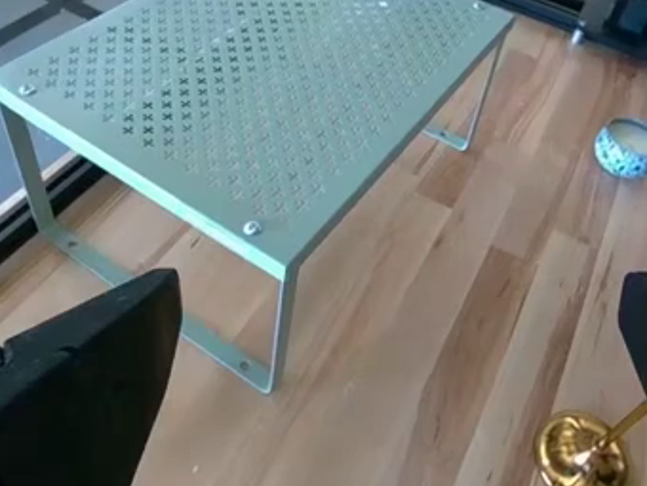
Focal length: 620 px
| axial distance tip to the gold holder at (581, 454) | 23.3 centimeters |
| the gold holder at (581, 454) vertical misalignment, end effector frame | Down by 24.2 centimeters |
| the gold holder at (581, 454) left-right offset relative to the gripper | Right by 14.6 centimeters |
